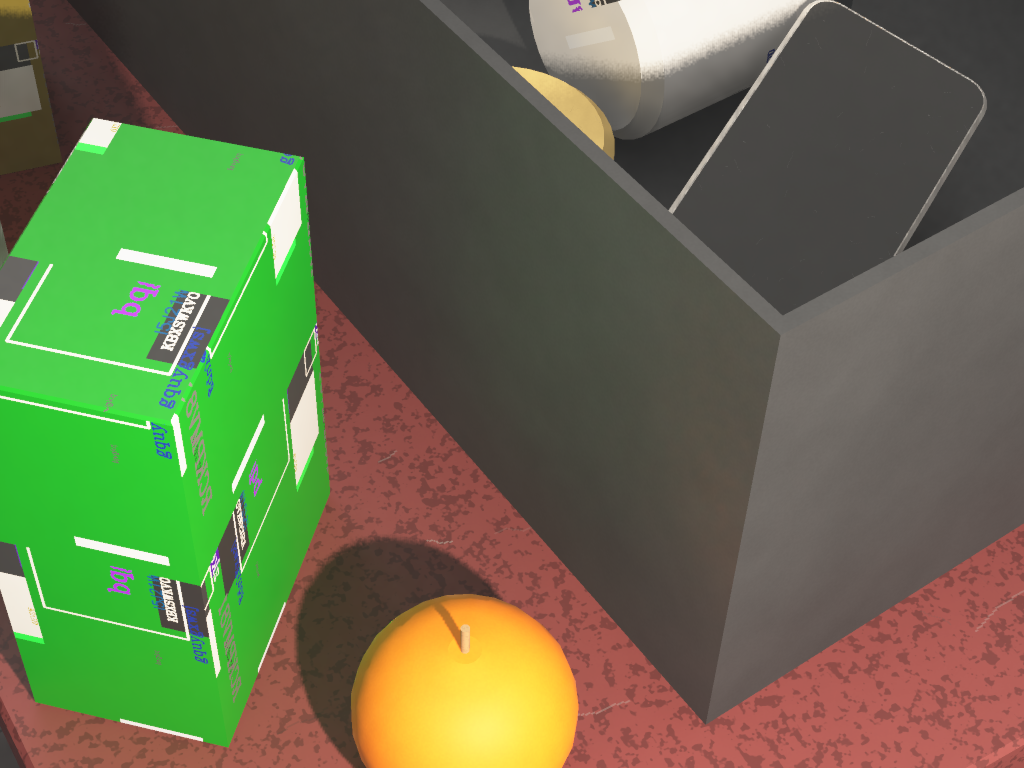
**In three-dimensional space, how far apart are the surface at (971, 154) and the phone @ (829, 157) (centimeters)? Round it.**
9 centimetres

**Length of the straight line joining the surface at (46, 457) and the surface at (256, 242) (centimeters)? Round it.**
8 centimetres

**Report the depth value at the box @ (158, 426). I need it in centimeters. Round it.**
44 centimetres

**What's the range from the camera to the phone @ (829, 157) (centimeters)? Round it.**
67 centimetres

**Tell me the distance between the box @ (158, 426) and the surface at (303, 507). I need it in centimeters. Round it.**
14 centimetres

**Identify the one closer to the camera: the surface at (971, 154) or the surface at (419, 735).**
the surface at (419, 735)

